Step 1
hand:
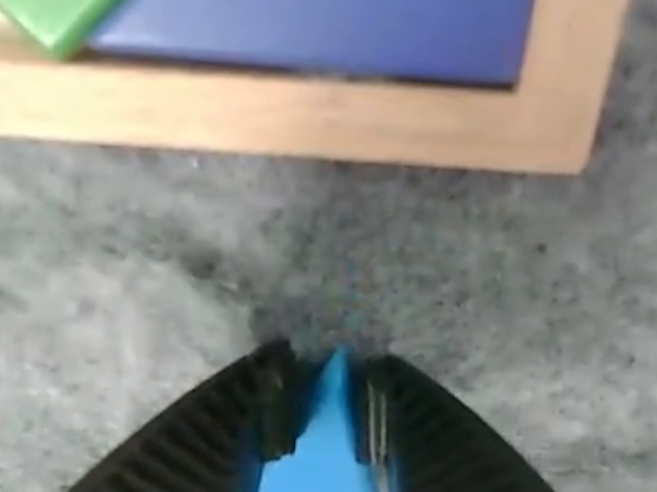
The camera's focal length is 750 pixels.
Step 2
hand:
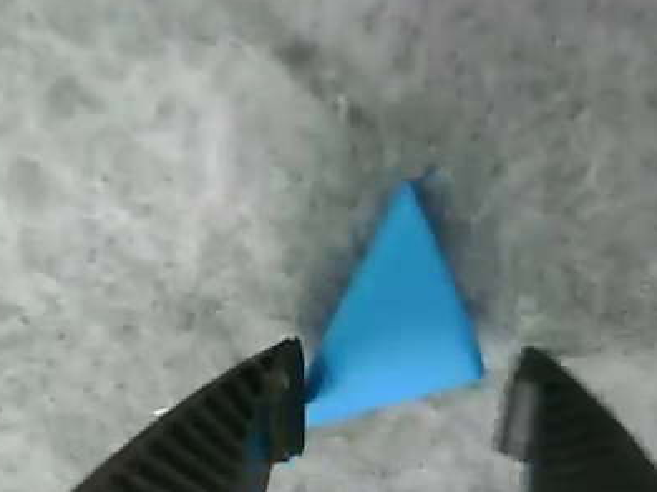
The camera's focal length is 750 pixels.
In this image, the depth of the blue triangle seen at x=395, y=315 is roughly 4.8 inches.
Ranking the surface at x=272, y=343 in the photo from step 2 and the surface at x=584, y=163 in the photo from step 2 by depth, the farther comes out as the surface at x=272, y=343 in the photo from step 2.
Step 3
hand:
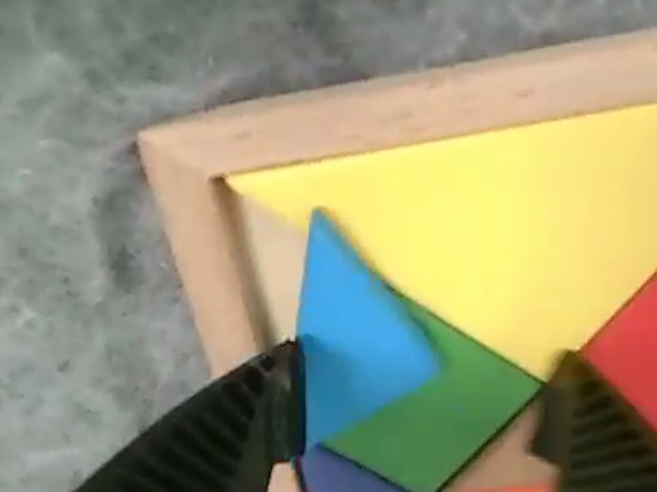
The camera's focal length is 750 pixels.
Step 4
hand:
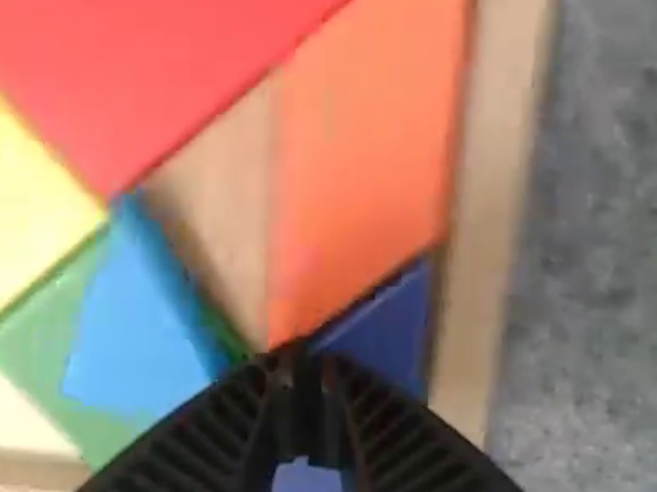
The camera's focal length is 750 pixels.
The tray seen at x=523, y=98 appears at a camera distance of 4.6 inches.
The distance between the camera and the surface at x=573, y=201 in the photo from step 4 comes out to 5.0 inches.
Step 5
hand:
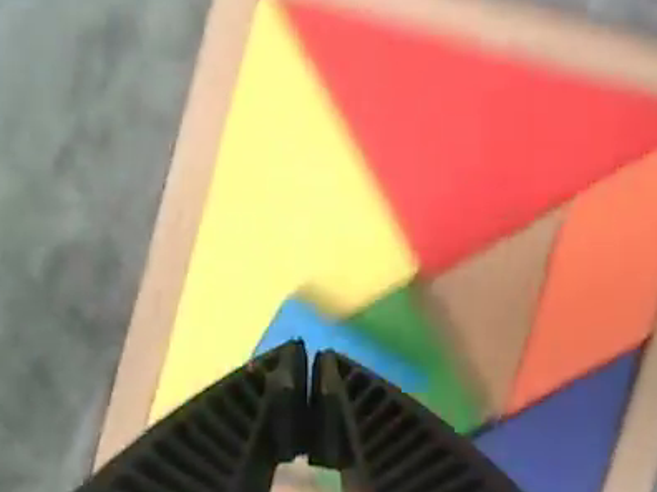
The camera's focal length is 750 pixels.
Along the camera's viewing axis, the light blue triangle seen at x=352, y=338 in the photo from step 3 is 5.6 inches out.
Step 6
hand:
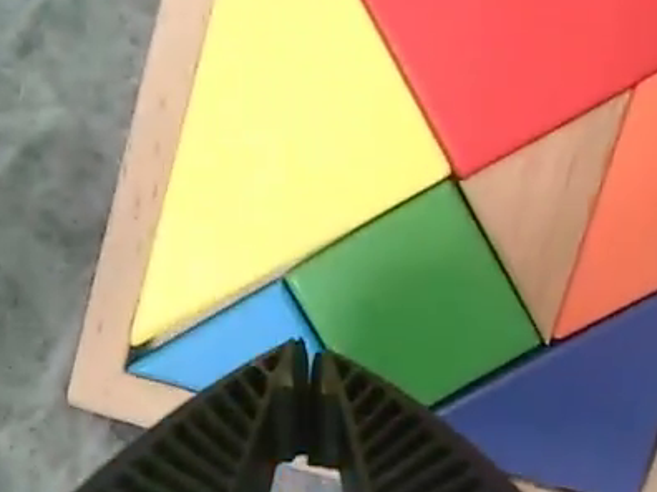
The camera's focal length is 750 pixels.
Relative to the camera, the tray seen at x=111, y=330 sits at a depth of 6.1 inches.
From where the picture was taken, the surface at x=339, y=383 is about 4.6 inches away.
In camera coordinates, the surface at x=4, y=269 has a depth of 6.2 inches.
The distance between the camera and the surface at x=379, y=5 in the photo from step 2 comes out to 3.8 inches.
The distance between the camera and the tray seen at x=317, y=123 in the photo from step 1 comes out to 3.7 inches.
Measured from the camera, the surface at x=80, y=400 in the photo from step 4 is 5.1 inches away.
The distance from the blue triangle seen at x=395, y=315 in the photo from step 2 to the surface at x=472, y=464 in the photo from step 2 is 1.7 inches.
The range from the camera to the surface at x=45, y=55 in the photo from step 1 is 3.6 inches.
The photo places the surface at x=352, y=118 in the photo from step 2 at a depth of 4.2 inches.
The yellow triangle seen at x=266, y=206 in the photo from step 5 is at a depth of 6.9 inches.
